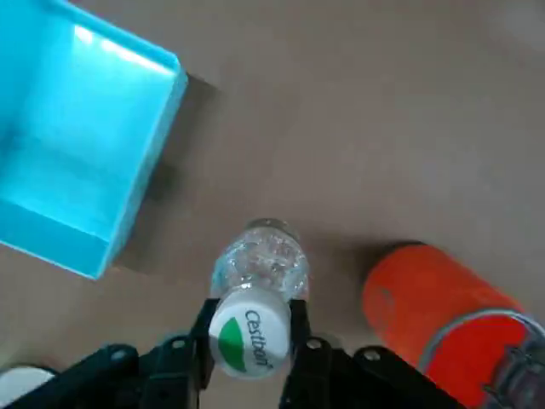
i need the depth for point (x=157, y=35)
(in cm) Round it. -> About 48 cm.
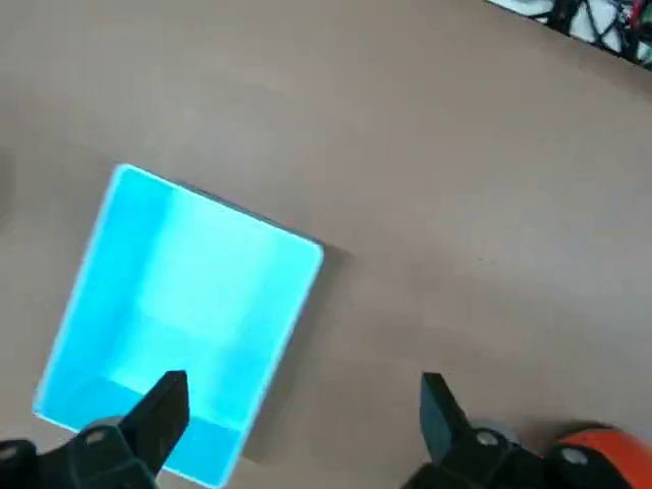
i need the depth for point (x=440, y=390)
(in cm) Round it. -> About 12 cm.
